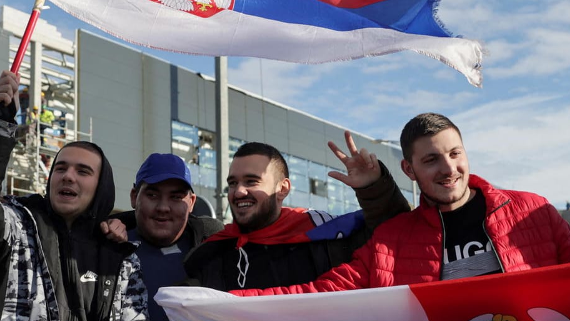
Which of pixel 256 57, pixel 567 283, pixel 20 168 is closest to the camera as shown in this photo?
pixel 567 283

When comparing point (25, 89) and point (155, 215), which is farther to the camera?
point (25, 89)

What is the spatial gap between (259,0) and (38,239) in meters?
2.29

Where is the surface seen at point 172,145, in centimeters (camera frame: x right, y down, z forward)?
(-470, -63, 3521)

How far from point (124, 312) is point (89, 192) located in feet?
2.06

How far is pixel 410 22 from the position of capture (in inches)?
216

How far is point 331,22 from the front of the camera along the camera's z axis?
18.1ft

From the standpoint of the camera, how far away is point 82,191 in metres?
4.14

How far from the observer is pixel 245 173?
15.0 ft

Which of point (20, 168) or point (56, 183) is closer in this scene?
point (56, 183)

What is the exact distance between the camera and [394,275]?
3.97 m

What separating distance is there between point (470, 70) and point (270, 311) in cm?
211

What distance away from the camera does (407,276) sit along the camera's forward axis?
13.0 feet

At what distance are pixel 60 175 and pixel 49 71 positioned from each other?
42.7 metres

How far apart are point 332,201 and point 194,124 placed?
14.2m

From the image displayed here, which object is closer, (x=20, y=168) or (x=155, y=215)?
(x=155, y=215)

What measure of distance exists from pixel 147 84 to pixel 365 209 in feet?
99.8

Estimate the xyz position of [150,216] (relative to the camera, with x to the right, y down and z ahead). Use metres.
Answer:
(-0.75, 0.31, 4.66)

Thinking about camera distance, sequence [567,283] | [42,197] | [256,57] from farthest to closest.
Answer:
[256,57], [42,197], [567,283]

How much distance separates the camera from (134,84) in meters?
33.5

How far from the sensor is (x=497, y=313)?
365 cm

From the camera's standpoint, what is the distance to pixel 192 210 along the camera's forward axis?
5.38m

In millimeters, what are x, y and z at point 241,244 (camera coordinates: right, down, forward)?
(-228, 441, 4413)
